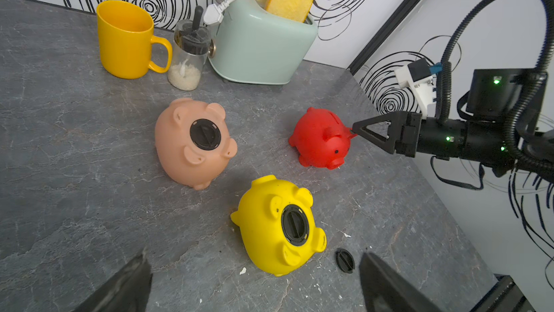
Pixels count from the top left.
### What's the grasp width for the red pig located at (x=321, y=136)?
0.111m

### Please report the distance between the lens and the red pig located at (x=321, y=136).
0.432m

